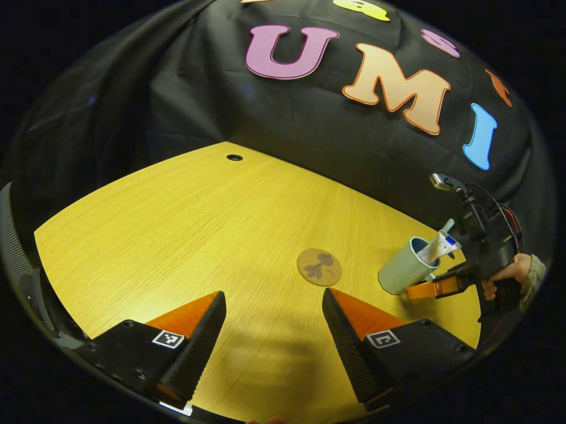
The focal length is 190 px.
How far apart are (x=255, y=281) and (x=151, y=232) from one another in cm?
18.9

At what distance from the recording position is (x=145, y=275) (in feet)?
0.62

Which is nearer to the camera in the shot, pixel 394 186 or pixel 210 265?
pixel 210 265

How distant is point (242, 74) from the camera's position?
0.51 metres

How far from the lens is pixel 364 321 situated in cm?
9.0

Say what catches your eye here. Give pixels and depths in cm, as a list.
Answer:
- table (183, 224): 28.9 cm

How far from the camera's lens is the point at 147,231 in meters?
0.25

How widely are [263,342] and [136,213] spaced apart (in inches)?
12.34

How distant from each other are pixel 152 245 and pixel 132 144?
716 mm

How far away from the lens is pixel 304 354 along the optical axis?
0.17 metres

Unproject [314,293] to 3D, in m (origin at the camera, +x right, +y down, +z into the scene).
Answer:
(0.047, 0.135, 0.249)

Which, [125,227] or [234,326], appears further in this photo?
[125,227]

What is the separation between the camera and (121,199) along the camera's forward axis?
0.911ft

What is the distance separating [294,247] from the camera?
31.9 cm

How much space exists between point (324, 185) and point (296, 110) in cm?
31.1

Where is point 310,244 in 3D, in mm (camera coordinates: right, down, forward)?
(50, 67, 338)

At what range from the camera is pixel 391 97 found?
43.9 cm
